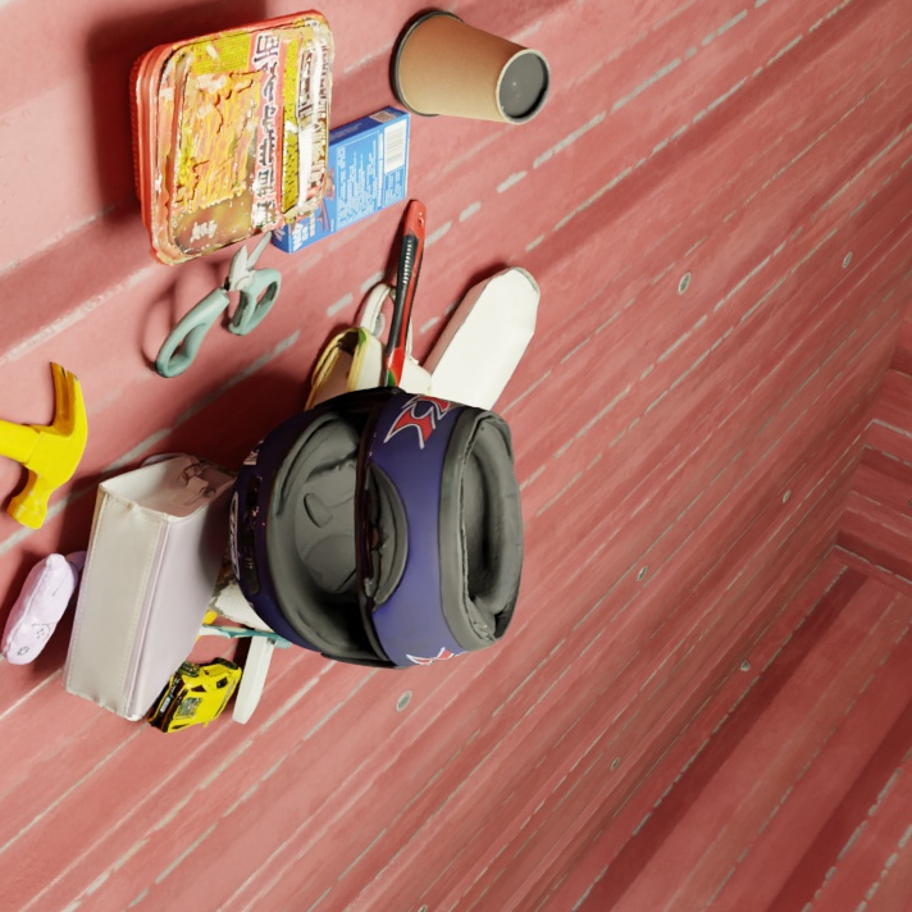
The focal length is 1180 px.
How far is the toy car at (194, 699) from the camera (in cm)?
121.9
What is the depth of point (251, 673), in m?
1.279
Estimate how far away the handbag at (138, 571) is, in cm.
103.5
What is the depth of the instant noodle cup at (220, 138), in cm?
87.6
